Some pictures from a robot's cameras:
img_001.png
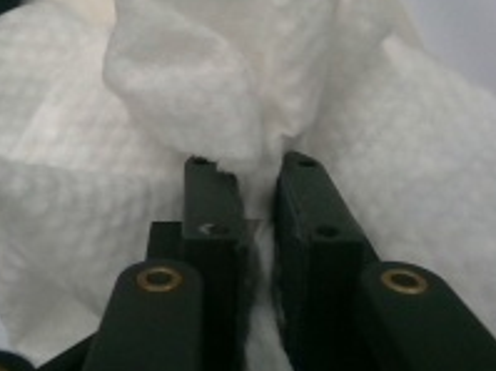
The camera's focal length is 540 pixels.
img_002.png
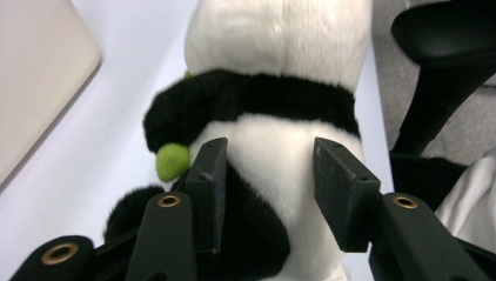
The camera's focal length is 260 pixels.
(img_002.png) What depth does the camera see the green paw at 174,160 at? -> Depth: 134 mm.
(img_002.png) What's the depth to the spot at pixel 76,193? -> Somewhere near 241 mm.
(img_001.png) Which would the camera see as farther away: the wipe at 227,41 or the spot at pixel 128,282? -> That would be the wipe at 227,41.
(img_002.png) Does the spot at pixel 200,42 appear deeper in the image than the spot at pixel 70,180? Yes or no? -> no
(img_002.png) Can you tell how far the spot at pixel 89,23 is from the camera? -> The depth is 361 mm.
